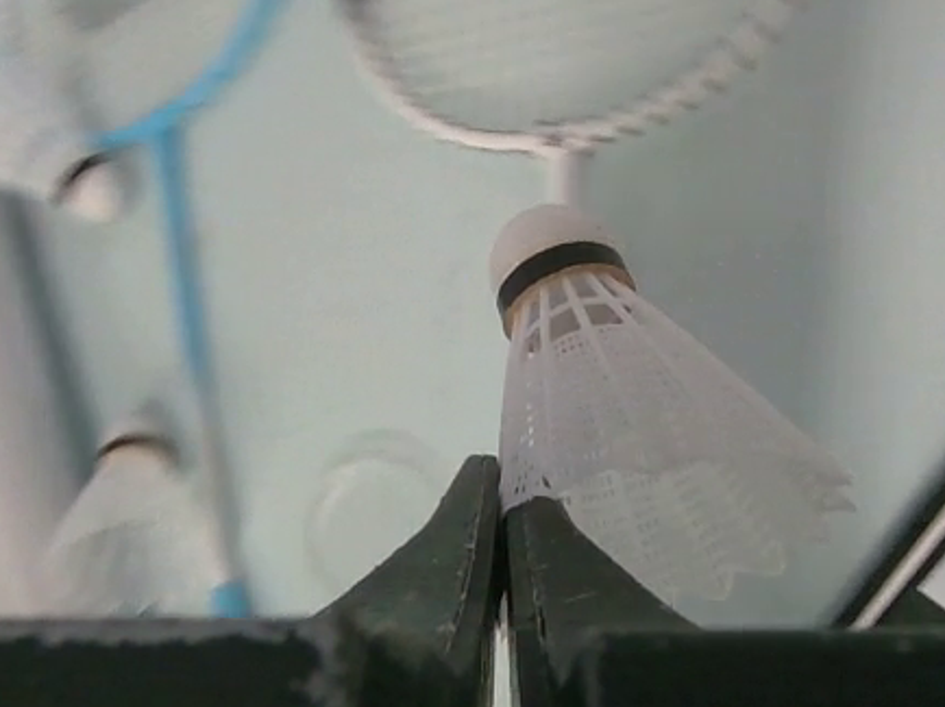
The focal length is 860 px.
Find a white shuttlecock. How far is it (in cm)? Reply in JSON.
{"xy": [621, 416], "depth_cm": 13.4}
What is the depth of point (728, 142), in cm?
27.7
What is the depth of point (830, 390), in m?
0.258
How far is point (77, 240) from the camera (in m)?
0.405
